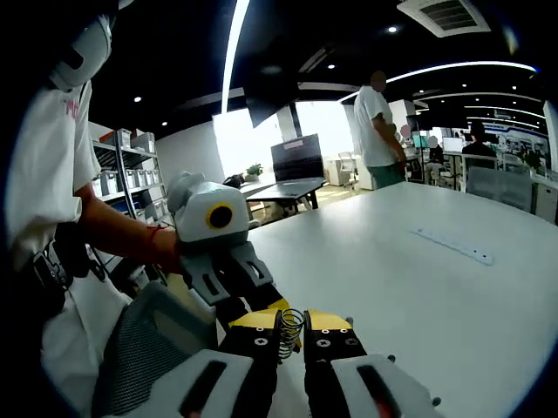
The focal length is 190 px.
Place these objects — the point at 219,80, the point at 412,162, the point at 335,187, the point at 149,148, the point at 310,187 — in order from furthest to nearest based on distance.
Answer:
the point at 335,187 > the point at 412,162 > the point at 219,80 > the point at 149,148 > the point at 310,187

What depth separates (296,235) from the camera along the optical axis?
0.63 m

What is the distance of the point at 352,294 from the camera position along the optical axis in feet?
1.05

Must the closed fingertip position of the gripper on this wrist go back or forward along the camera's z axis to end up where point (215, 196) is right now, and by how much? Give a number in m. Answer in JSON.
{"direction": "forward", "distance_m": 0.028}

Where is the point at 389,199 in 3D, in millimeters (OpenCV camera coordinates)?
(472, -103, 768)

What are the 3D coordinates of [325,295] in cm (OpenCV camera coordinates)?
(7.3, 14.4, 33.5)

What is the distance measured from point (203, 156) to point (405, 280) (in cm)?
426.8

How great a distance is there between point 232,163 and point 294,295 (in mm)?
4069

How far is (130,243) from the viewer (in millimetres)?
195

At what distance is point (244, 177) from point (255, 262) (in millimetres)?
3199

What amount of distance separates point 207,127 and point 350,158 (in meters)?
3.49

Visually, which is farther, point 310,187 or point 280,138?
point 280,138

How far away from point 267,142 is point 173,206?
4349 millimetres

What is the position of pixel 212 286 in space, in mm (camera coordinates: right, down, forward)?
(-67, 57, 146)

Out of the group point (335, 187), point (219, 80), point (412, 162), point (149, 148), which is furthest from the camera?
point (335, 187)

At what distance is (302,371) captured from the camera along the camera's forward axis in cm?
19.4

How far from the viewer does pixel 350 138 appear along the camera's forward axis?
4741mm

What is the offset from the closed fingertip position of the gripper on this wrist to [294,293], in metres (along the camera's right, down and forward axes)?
(0.009, 0.087, 0.236)

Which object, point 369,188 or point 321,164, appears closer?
point 321,164

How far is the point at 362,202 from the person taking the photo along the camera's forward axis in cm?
81.1

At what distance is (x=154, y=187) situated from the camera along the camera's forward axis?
7.892 feet

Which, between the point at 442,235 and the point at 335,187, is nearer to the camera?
the point at 442,235

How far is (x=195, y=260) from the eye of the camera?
16.0 centimetres

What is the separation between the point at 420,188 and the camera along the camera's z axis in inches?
32.66

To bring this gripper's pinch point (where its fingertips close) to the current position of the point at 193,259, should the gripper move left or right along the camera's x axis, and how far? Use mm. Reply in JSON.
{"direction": "left", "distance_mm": 96}

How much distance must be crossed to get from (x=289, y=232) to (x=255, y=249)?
0.456 feet

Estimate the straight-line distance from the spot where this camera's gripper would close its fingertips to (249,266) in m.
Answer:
0.07
